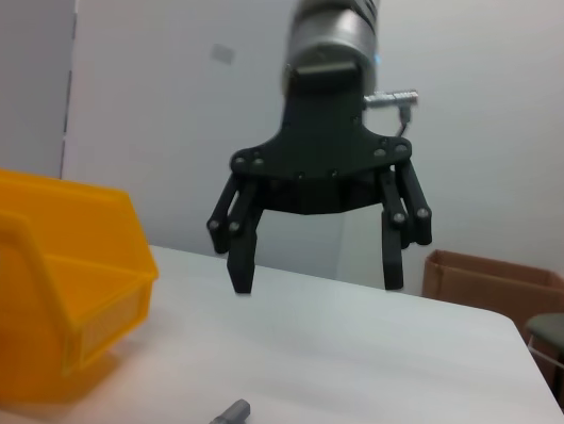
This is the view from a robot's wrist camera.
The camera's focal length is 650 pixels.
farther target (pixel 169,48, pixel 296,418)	pixel 169,48
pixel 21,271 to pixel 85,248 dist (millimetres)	128
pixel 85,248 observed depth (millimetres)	505
